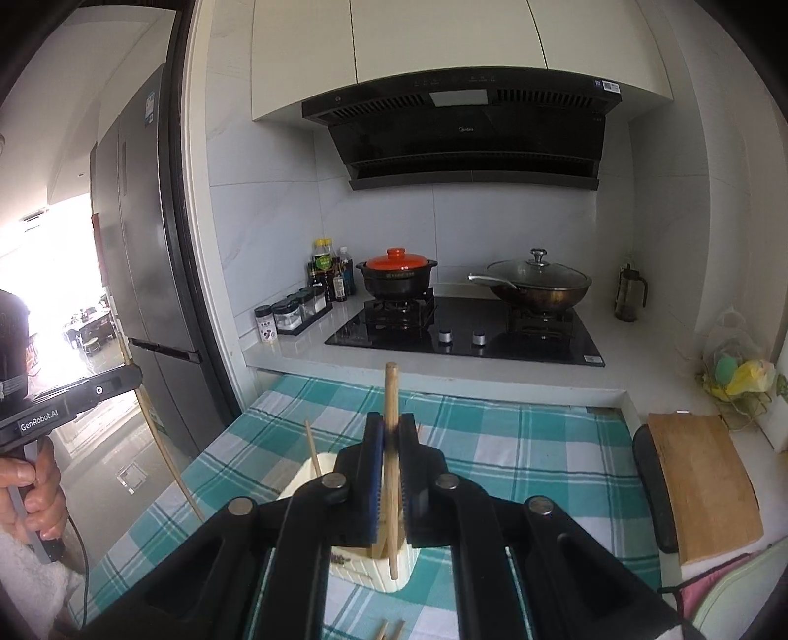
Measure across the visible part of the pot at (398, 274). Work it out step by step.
Physical size ≈ 16.8 cm
Opposite edges: (384, 299), (402, 248)
Size in the image = √((402 - 384)² + (299 - 248)²) = 54 px
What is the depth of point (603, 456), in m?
0.43
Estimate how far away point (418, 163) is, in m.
0.90
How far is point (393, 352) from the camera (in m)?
0.77
